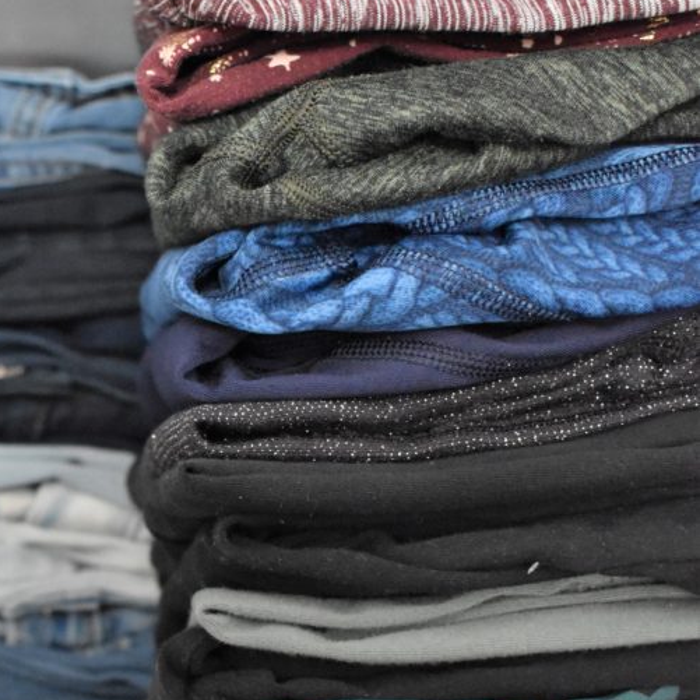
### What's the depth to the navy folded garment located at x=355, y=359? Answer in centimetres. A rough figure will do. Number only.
63

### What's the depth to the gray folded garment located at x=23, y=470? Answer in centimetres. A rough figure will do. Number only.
79

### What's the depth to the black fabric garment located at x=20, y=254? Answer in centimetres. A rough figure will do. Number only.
80

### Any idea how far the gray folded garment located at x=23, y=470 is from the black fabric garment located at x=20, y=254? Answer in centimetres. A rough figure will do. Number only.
9

